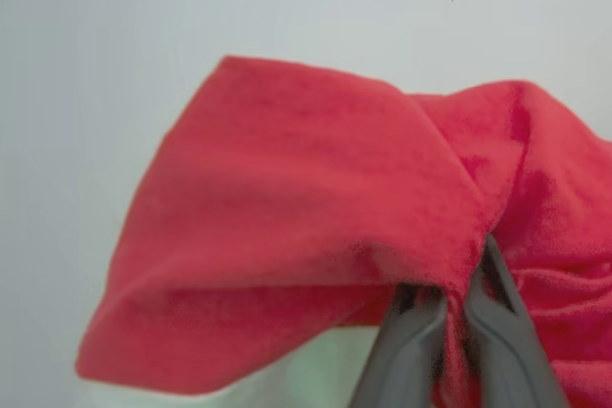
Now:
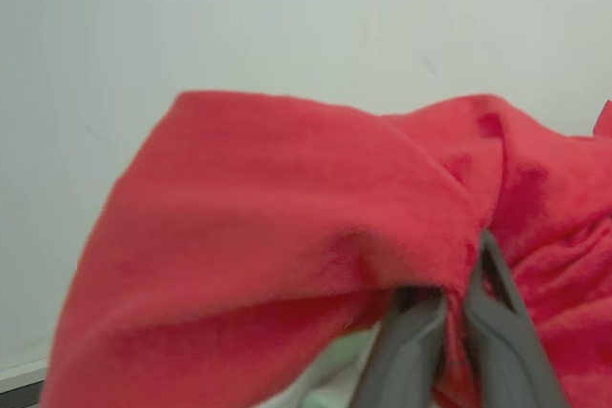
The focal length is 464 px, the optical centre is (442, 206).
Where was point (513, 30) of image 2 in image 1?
[540, 79]
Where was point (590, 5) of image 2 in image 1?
out of view
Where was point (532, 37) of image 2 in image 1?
[560, 85]
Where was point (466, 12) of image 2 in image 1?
[493, 67]
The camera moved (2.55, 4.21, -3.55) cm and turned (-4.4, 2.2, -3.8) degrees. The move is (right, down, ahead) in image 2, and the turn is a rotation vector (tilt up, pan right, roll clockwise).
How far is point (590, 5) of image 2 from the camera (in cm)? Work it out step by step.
Same point in image 1: out of view, so can't triangulate
Estimated depth: about 79.2 cm
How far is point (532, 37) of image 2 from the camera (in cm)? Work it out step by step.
Same point in image 1: (560, 85)
Lens distortion: small
Corrected for the turn = (560, 85) rotated by (4.4, -2.2, 3.8) degrees = (553, 55)
Disparity in x = 553 - 532 = 21 px
Pixels from centre = 553 - 442 = 111 px
Depth = (focal length * move right - pixels from centre * move ahead) / disparity = (464 * 2.55 - 111 * (-3.55)) / 21 = (1183.2 - (-394.05)) / 21 = 1577.25 / 21 = 75.1 cm
